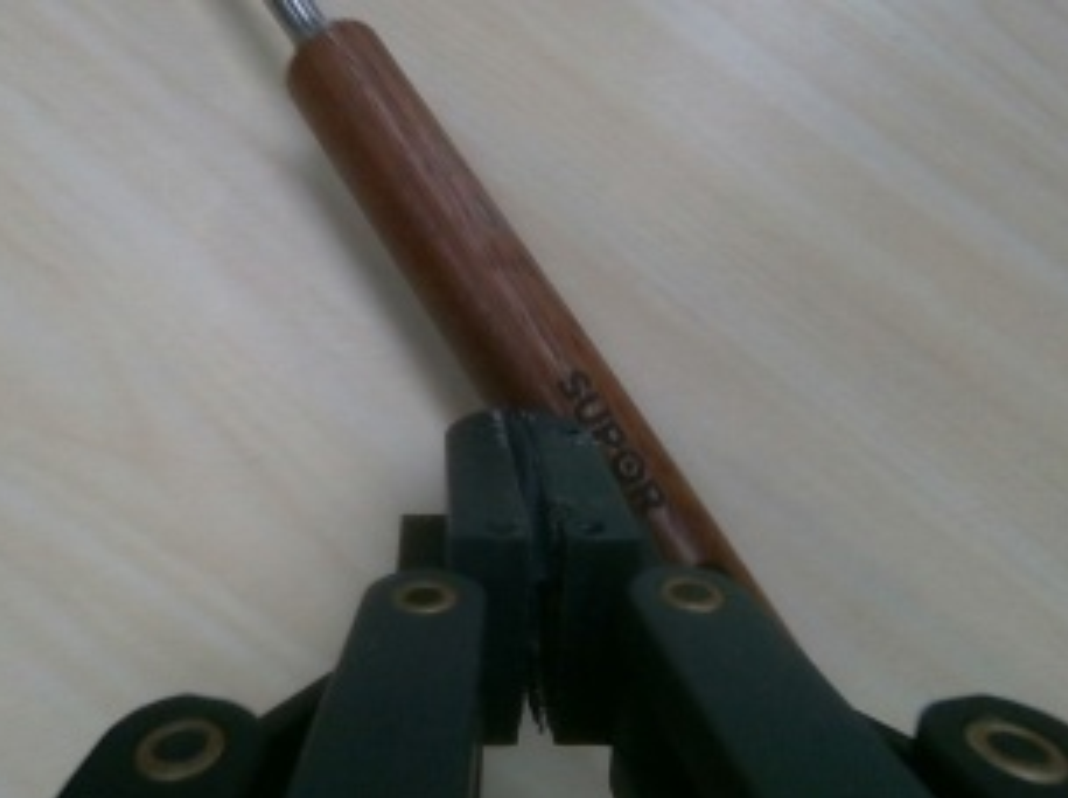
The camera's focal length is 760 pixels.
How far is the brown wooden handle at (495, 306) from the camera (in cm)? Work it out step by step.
Physical size ≈ 1.6 cm
Endpoints: (450, 338), (545, 273)
Size in the image = √((545 - 450)² + (338 - 273)²) = 115 px
Depth = focal length × physical size / size in the image = 760 × 1.6 / 115 = 10.6 cm
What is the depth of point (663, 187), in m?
0.147
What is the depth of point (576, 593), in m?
0.075
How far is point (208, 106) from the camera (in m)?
0.141
